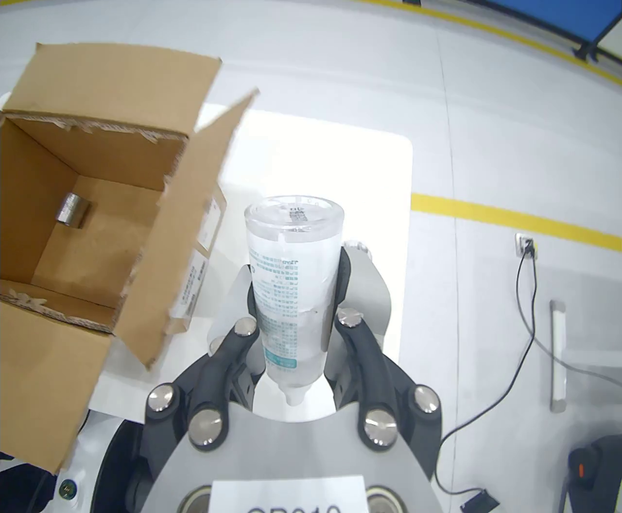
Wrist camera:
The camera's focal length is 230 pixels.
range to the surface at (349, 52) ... 1.408 metres
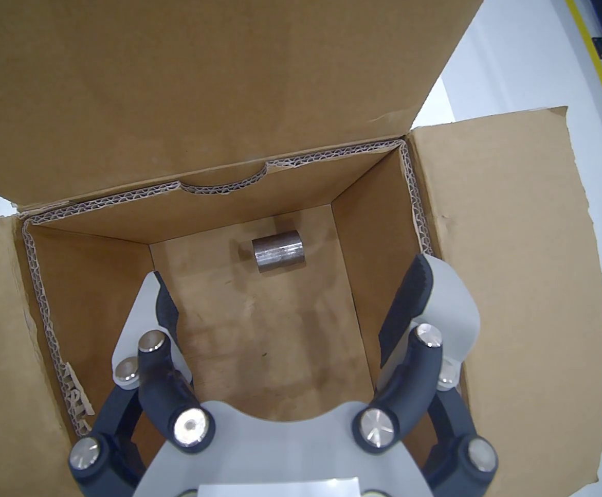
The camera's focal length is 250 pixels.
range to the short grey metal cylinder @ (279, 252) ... 0.262 metres
